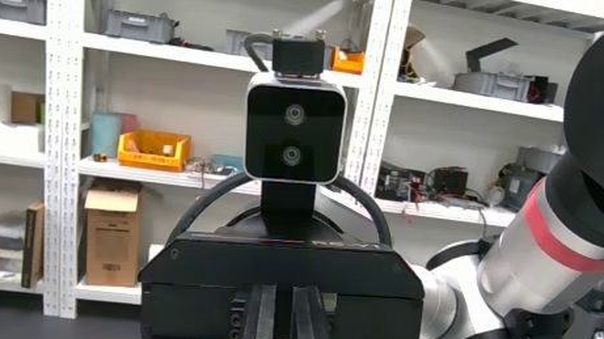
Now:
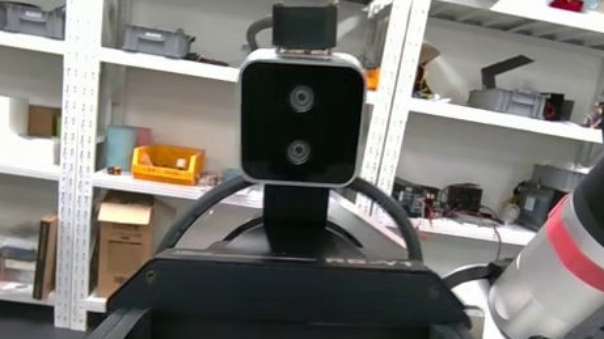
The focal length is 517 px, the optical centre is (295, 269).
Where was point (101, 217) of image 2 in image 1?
[88, 205]
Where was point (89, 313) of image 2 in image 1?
[78, 301]
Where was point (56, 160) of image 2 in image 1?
[41, 147]
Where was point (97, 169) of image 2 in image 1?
[83, 156]
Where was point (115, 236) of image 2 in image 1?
[103, 223]
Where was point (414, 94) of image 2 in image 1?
[400, 78]
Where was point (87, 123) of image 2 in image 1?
[71, 110]
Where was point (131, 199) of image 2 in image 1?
[118, 186]
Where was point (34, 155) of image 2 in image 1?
[18, 142]
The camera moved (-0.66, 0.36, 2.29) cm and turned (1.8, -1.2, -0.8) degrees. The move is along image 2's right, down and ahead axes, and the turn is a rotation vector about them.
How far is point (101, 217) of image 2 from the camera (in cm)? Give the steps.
Match in image 1: (88, 205)
Lens distortion: small
Corrected for the turn = (88, 205) rotated by (-1.8, 1.2, 0.8) degrees = (102, 219)
Shift in y = 219 − 217 = 2 px, too small to triangulate
Depth ≈ 255.4 cm
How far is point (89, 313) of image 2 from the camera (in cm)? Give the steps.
Match in image 1: (78, 301)
Lens distortion: small
Corrected for the turn = (78, 301) rotated by (-1.8, 1.2, 0.8) degrees = (90, 314)
Shift in x = 90 − 89 = 1 px, too small to triangulate
Depth ≈ 279.7 cm
